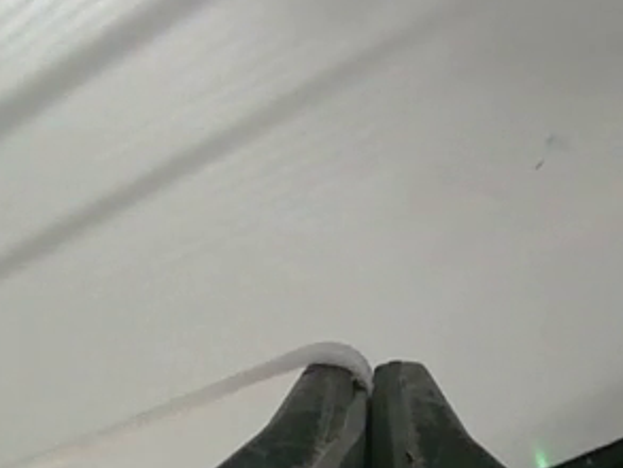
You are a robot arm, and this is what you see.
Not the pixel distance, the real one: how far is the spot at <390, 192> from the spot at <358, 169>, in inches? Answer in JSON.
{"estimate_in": 0.4}

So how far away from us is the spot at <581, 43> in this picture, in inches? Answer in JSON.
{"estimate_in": 7.6}

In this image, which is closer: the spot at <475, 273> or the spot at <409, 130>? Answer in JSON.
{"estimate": "spot at <409, 130>"}

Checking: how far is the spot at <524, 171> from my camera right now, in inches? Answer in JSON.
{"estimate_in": 8.6}

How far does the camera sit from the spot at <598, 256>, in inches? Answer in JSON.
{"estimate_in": 9.5}

